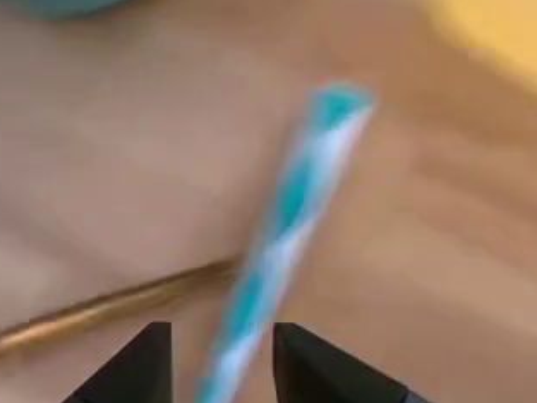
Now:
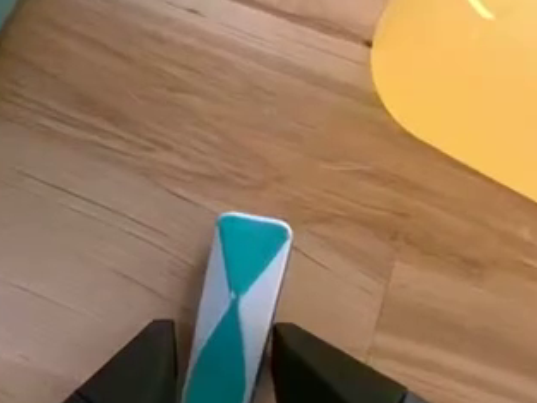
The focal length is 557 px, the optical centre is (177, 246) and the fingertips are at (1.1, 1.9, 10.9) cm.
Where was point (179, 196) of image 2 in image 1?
[289, 73]
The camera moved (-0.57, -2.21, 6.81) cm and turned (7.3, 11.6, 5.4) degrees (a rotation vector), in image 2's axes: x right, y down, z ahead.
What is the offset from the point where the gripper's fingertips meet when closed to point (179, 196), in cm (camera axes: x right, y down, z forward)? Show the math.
In image 1: (289, 73)
Lens distortion: small
Without the rotation = (289, 73) rotated by (-7.3, -11.6, -5.4) degrees = (160, 147)
Parallax in y = 147 - 196 = -49 px
Pixels from centre = 147 - 246 = -99 px
Depth = (focal length · move down - pixels from centre · move ahead) / parallax = (557 · (-2.21) - (-99) · 6.81) / (-49) = (-1230.97 - (-674.19)) / (-49) = -556.78 / (-49) = 11.4 cm
Right of the camera = (x - centre x) · depth / focal length = (179 - 177) · 11.4 / 557 = 0.0 cm
Down from the camera = (y - centre y) · depth / focal length = (196 - 246) · 11.4 / 557 = -1.0 cm
Offset = (right, down, depth) - fingertips = (0.0, -1.0, 11.4) - (1.1, 1.9, 10.9) = (-1.1, -2.9, 0.5) cm
Would the fingertips close on that exact spot? no
